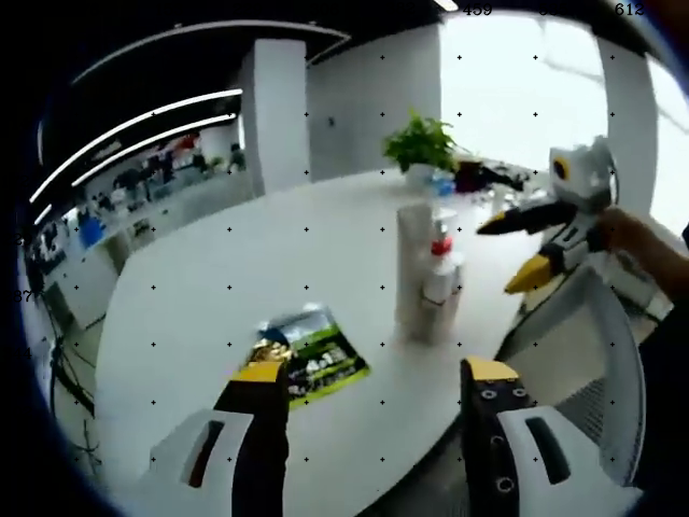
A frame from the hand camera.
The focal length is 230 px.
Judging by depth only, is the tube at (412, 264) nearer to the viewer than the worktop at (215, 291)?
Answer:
yes
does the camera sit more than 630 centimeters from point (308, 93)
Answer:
no
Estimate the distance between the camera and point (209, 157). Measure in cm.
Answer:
Point (209, 157) is at a depth of 344.6 centimeters.
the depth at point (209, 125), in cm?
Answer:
The depth of point (209, 125) is 315.9 centimeters.
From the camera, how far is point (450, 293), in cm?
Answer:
Along the camera's viewing axis, point (450, 293) is 25.3 centimeters out.
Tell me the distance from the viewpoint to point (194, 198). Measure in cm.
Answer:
The picture puts point (194, 198) at a depth of 92.7 centimeters.
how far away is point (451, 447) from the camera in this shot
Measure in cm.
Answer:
By my estimate, point (451, 447) is 17.5 centimeters from the camera.
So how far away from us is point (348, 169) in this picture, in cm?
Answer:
Point (348, 169) sits 299.1 centimeters from the camera.
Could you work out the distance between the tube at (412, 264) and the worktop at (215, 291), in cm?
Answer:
The estimated distance from the worktop at (215, 291) to the tube at (412, 264) is 40.7 centimeters.
